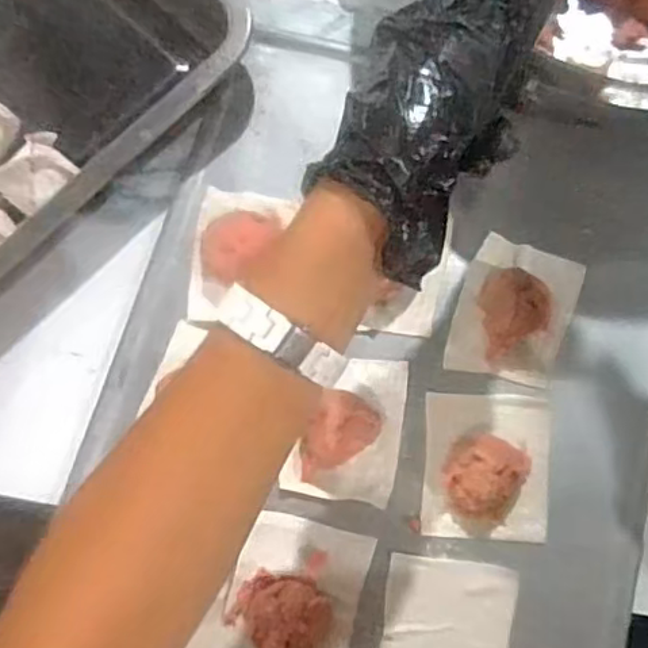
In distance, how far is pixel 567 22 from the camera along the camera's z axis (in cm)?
49.9

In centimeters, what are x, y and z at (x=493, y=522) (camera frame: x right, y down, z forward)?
(10.0, 11.6, 41.9)

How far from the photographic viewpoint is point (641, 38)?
0.476 metres

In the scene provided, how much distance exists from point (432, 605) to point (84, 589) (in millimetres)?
221

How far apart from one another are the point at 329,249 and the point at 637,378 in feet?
0.815

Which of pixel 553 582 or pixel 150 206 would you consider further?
pixel 150 206

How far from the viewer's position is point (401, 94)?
281 mm

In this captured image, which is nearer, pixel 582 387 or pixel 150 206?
pixel 582 387

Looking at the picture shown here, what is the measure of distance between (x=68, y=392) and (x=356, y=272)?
0.271 meters

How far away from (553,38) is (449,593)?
36.1 cm

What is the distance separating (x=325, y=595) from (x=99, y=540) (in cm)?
17.9

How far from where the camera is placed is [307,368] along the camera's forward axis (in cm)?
28.4

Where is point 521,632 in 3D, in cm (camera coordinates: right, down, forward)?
(11.5, 17.8, 40.8)

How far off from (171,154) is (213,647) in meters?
0.304

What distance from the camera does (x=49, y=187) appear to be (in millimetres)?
493

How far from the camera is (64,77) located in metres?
0.534

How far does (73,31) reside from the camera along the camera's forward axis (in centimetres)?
52.9

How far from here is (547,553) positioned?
41.8cm

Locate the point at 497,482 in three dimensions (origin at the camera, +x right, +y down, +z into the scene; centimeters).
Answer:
(9.8, 8.9, 40.3)

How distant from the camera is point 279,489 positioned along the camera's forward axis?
446mm
